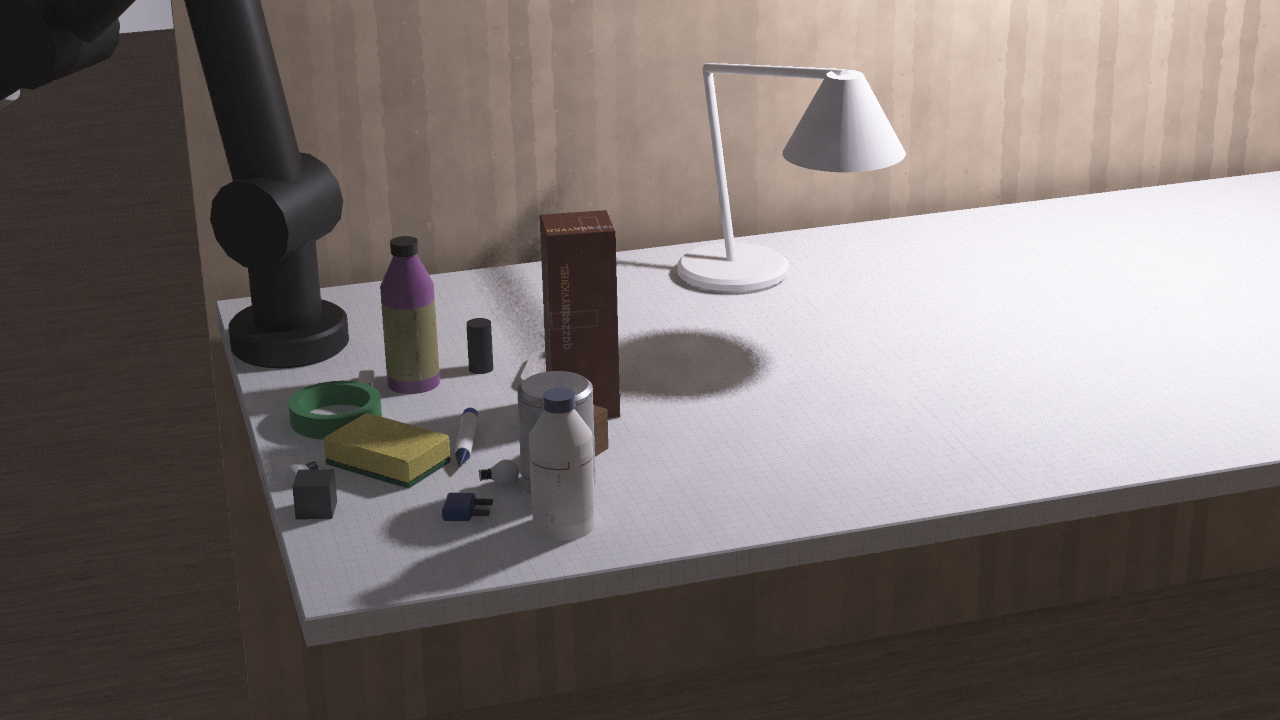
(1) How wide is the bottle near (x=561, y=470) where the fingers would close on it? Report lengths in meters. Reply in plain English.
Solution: Approximately 0.06 m.
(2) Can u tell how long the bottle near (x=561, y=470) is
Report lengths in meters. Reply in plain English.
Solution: Looks like 0.15 m.
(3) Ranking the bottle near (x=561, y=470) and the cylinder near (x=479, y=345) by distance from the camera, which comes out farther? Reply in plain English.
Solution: The cylinder, it's more distant.
